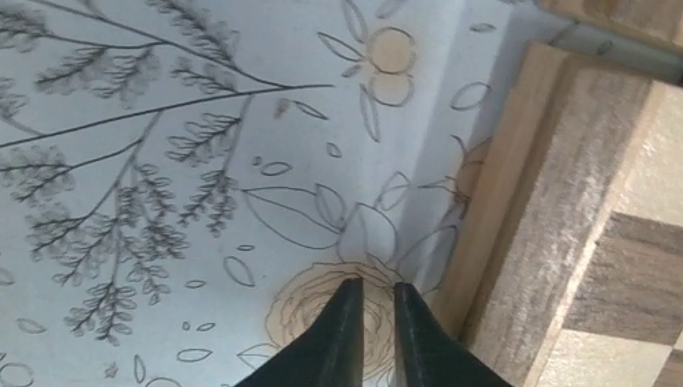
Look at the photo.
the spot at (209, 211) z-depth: 5.6 inches
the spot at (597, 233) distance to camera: 4.7 inches
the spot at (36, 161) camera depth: 5.4 inches
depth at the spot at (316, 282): 5.9 inches
